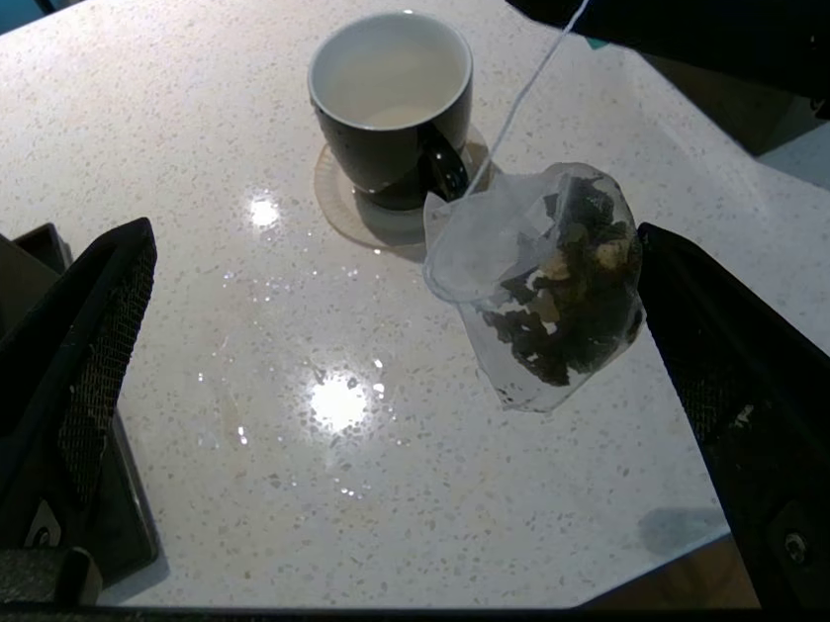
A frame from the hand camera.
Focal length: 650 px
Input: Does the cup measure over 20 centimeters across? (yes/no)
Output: no
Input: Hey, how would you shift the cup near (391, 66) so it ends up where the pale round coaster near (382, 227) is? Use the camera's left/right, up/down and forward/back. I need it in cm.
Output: left: 0.3 centimeters, then down: 8.9 centimeters, then forward: 4.7 centimeters
